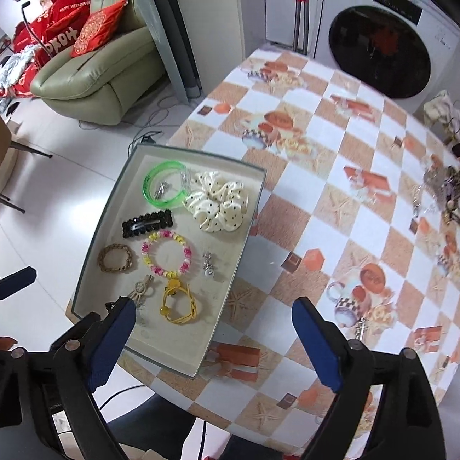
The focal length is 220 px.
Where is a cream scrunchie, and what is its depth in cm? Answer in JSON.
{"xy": [217, 203], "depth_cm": 28.3}
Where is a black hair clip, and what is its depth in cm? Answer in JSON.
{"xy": [139, 225], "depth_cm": 30.8}
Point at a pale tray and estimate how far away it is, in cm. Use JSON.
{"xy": [178, 349], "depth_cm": 27.4}
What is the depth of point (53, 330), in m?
0.917
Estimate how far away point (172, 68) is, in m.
0.778
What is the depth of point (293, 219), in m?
0.291
